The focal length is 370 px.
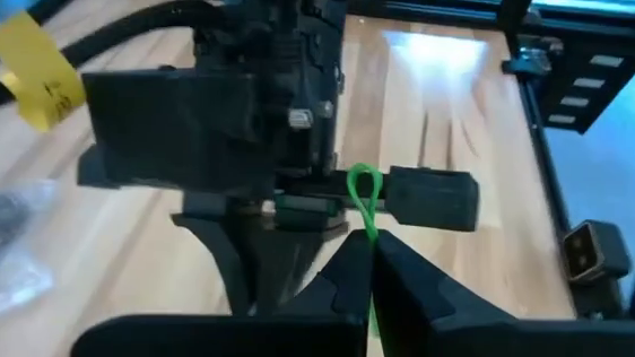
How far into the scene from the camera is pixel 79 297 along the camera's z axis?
1.046 ft

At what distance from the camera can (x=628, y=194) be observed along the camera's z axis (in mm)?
1275

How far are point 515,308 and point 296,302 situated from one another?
316mm

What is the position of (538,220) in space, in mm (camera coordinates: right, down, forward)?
(229, 44, 367)

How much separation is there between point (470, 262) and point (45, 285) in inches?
14.66

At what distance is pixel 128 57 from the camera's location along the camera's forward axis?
1.789ft

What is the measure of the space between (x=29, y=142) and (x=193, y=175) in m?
0.444

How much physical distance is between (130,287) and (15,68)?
0.937ft

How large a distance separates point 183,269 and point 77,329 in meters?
0.091

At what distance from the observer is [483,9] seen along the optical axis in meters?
0.611

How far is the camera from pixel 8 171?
40.9 centimetres

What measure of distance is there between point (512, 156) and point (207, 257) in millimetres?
357

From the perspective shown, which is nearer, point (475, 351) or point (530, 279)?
point (475, 351)

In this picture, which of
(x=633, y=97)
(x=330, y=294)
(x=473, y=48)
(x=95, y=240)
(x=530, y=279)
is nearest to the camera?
(x=330, y=294)

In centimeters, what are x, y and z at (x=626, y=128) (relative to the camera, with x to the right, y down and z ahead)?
(131.9, -21.5, 149.5)

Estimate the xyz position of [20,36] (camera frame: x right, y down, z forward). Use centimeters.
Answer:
(-6.5, -3.1, 8.4)

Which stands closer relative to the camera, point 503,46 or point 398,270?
point 398,270

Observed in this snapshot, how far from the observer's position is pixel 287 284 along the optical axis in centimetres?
16.3

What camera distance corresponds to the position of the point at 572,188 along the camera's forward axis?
393 mm

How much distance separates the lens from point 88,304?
31.4 centimetres

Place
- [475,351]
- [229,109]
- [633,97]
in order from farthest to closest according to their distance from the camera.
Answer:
1. [633,97]
2. [229,109]
3. [475,351]

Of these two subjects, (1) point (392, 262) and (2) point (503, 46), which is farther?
(2) point (503, 46)

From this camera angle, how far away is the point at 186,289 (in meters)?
0.323
